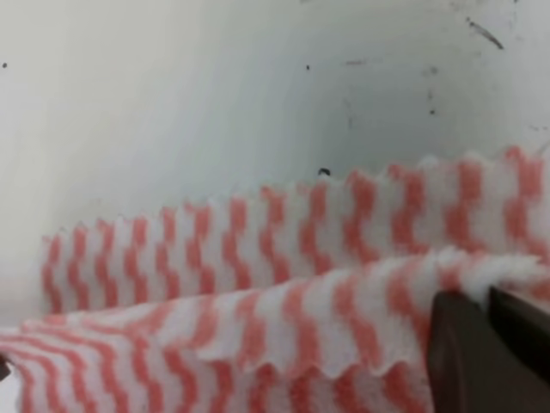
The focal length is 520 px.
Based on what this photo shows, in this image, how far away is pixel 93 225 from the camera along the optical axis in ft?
0.680

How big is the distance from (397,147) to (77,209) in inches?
5.12

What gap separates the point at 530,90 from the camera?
146 mm

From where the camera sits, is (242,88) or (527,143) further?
(242,88)

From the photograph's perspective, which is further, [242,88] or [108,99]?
[108,99]

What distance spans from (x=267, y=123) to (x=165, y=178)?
45 mm

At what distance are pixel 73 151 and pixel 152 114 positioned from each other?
42 mm

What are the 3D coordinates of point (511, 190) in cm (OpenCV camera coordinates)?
(6.3, -0.8, 13.4)

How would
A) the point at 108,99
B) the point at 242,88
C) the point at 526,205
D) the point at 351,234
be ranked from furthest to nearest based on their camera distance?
the point at 108,99 > the point at 242,88 > the point at 351,234 > the point at 526,205

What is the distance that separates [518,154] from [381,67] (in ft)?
0.164

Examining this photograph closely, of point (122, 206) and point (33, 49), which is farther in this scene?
point (33, 49)

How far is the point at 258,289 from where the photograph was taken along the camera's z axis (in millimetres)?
161

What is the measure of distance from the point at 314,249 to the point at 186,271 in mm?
46

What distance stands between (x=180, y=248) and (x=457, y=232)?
0.291 ft

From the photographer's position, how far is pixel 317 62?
0.574ft

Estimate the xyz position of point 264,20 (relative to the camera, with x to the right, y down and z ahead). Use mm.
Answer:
(-1, -71, 186)

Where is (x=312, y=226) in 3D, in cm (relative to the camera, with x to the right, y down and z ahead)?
(1.4, 0.1, 15.8)

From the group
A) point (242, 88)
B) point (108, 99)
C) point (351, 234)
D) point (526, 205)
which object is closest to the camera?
point (526, 205)

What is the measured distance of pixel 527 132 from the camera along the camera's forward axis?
5.69 inches

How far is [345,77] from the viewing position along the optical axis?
170 mm

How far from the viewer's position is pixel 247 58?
18.7cm

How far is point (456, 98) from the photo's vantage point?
15.4 centimetres

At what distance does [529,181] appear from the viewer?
13.3 centimetres
